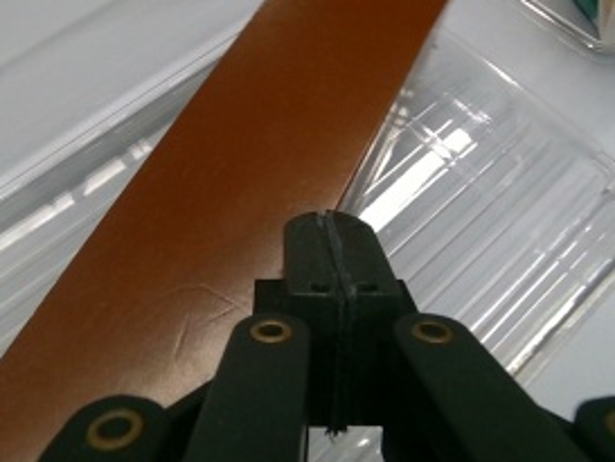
How much depth separates pixel 52,167 from pixel 156,19? Round it.
=> My estimate is 3 centimetres.
I'm trying to tell which is farther from the camera, pixel 462,149 or pixel 526,325.
=> My answer is pixel 462,149.
Pixel 589,163 or pixel 68,244, farther from camera?
=> Pixel 589,163 is further.
From where this photo was taken, how far away is pixel 469,206? Round it.
=> It's roughly 19 centimetres from the lens.
distance from pixel 52,167 to pixel 156,19? Round it.
=> 8 centimetres
Please give distance of pixel 526,325 from pixel 589,163. Round it.
=> Around 7 centimetres.
